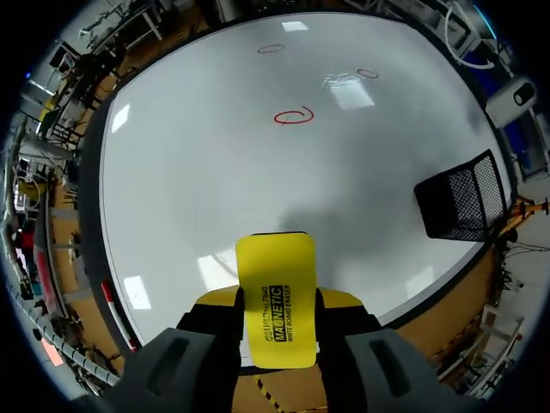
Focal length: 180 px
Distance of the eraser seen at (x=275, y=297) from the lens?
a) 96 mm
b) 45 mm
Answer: a)
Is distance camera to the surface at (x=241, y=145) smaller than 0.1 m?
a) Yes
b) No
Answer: b)
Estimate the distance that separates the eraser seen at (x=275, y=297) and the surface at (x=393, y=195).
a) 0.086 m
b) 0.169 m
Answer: b)
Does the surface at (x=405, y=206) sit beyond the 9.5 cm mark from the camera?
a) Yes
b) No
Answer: a)
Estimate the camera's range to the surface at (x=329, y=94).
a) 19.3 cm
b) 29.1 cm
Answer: a)
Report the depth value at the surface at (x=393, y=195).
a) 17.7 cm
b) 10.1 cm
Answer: a)
